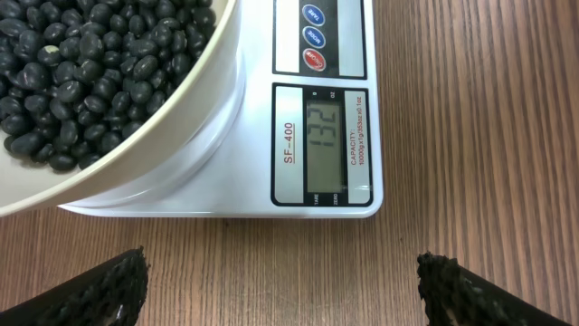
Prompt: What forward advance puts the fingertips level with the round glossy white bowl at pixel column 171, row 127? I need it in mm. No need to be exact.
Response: 7 mm

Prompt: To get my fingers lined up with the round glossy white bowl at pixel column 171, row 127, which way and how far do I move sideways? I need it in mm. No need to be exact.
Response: 32 mm to the left

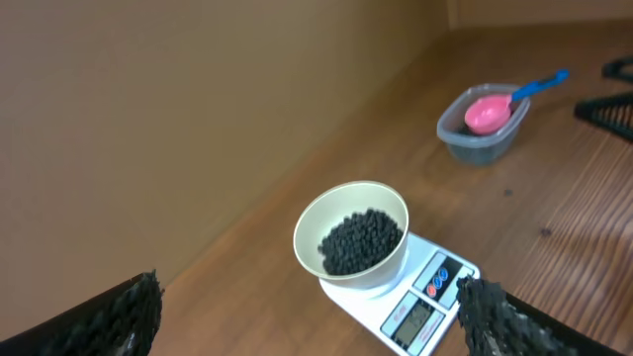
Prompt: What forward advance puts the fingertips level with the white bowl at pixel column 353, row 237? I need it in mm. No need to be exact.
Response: 317 mm

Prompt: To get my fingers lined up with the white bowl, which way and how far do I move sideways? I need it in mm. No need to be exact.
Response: 53 mm to the right

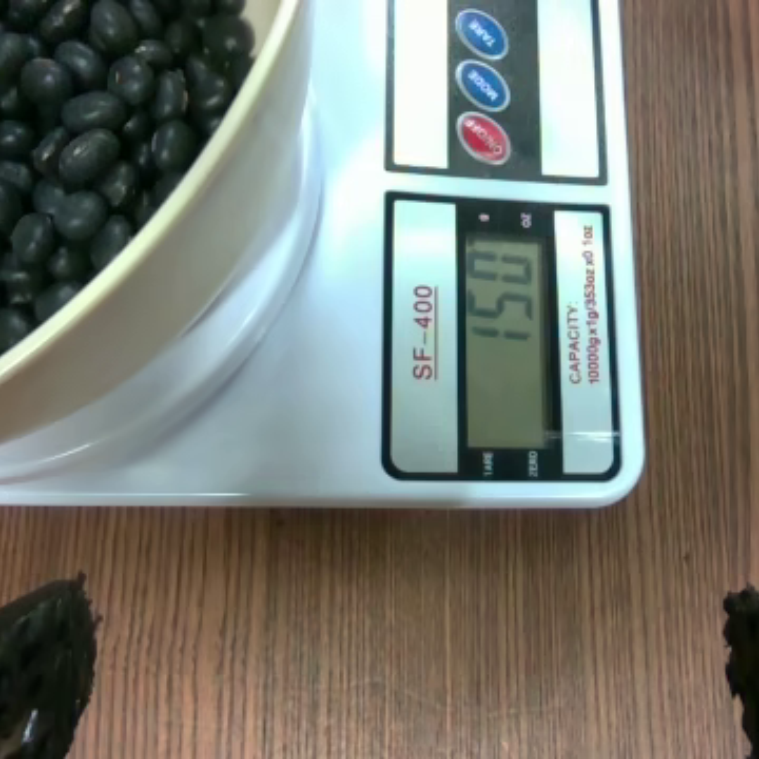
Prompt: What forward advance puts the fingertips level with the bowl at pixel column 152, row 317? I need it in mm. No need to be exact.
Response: 11 mm

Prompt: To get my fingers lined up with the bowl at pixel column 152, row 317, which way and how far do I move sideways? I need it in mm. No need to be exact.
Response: 34 mm to the left

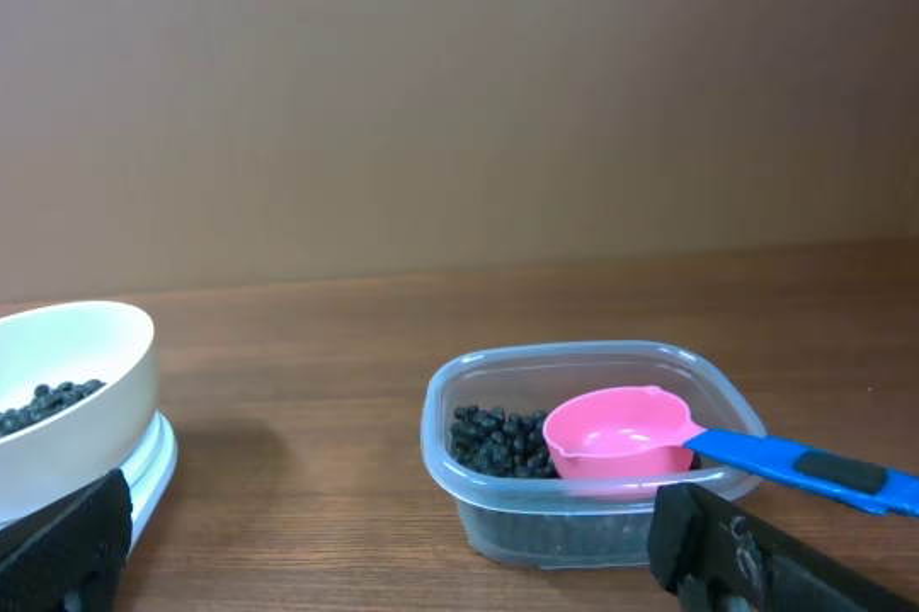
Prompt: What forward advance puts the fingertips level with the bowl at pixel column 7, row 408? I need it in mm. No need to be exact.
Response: 240 mm

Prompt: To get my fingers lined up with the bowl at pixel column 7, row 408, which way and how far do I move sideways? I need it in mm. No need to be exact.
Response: 272 mm to the left

